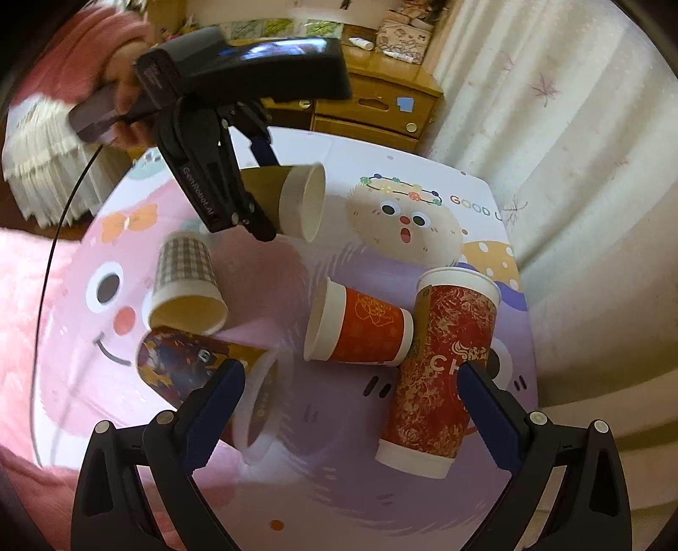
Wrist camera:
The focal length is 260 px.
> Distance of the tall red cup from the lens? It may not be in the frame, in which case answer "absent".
20.1 cm
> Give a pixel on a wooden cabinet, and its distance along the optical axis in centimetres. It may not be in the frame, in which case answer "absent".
(382, 106), 69.4 cm
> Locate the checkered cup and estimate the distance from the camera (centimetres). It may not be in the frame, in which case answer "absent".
(187, 280), 19.5 cm
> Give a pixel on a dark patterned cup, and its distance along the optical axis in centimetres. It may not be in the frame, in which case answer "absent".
(191, 373), 15.3 cm
